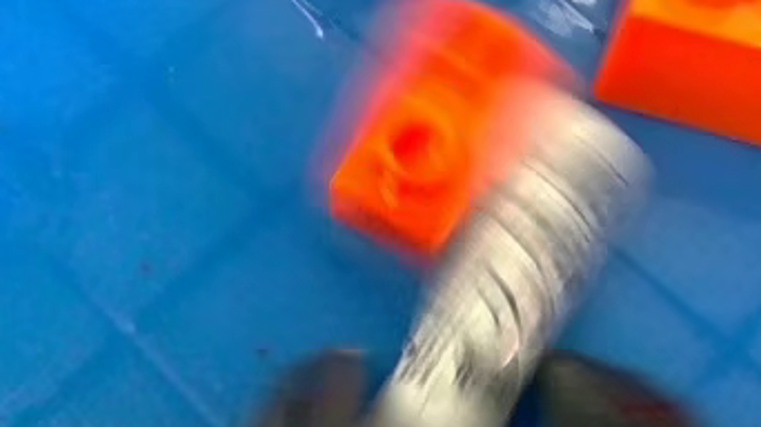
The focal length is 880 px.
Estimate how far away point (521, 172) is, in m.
0.108
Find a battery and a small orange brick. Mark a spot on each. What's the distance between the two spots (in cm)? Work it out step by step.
Battery: pixel (501, 299), depth ≈ 10.2 cm
Small orange brick: pixel (417, 154), depth ≈ 11.0 cm
Difference in the image plane ≈ 2.0 cm
Depth difference = 11.0 − 10.2 = 0.8 cm
Total distance = √(difference in the image plane² + depth difference²) = √(2.0² + 0.8²) = 2.2 cm
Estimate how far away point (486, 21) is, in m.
0.116
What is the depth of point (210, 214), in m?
0.119
